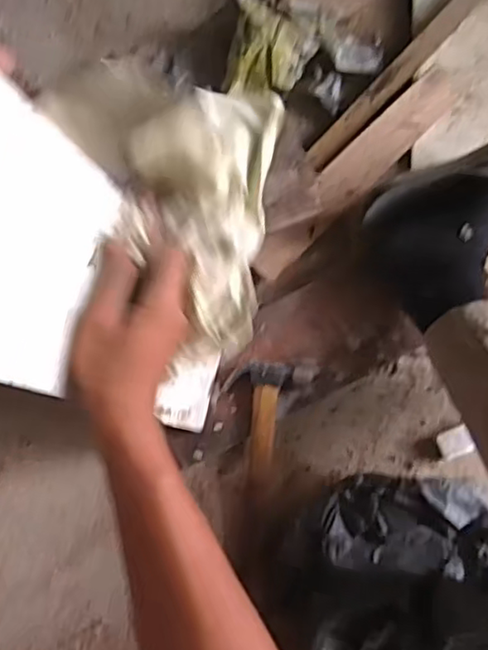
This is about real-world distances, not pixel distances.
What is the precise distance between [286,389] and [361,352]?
9.4 cm

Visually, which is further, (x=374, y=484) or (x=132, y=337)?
(x=374, y=484)

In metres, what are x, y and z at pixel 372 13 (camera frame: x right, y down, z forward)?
(0.165, -0.402, 0.839)

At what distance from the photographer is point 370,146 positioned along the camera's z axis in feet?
2.62

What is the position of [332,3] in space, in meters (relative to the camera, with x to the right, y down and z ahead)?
(0.114, -0.416, 0.835)

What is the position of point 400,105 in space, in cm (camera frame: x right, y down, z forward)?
(19.1, -27.0, 80.7)

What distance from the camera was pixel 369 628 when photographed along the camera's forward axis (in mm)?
661

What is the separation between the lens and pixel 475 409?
0.62 metres

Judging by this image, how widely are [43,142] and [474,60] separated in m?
0.65

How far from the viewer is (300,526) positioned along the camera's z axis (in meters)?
0.72

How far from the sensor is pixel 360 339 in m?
0.75

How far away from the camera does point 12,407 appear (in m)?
0.73

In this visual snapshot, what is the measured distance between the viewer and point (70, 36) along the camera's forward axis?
2.685 feet

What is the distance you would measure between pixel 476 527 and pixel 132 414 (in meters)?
0.41

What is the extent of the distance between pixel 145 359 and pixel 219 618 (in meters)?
0.16

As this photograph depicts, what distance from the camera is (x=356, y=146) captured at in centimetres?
79.8

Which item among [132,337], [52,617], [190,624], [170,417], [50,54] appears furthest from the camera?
[50,54]

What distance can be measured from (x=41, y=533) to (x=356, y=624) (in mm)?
340

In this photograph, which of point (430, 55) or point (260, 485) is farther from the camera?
point (430, 55)

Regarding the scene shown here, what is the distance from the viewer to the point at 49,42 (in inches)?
32.03

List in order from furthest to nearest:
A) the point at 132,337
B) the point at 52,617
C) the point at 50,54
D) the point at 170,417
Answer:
1. the point at 50,54
2. the point at 52,617
3. the point at 170,417
4. the point at 132,337

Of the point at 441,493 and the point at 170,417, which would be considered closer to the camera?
the point at 170,417

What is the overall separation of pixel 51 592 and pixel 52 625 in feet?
0.10
